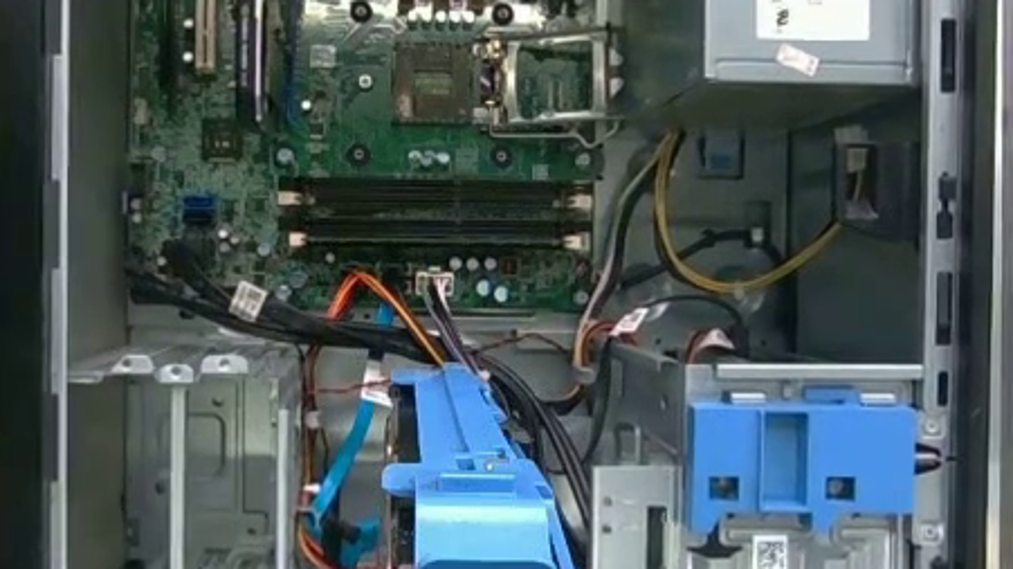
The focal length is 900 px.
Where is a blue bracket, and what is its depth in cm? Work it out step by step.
Pixel: (825, 457)
Edges: (690, 464), (915, 456)
Size in the image = sqrt((915 - 690)^2 + (464 - 456)^2) = 225 px
Real size: about 8.2 cm
Distance from the camera = focal length * real size / size in the image = 900 * 8.2 / 225 = 32.8 cm
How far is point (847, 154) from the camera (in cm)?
33.5
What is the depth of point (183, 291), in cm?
44.6
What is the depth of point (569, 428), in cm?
42.7
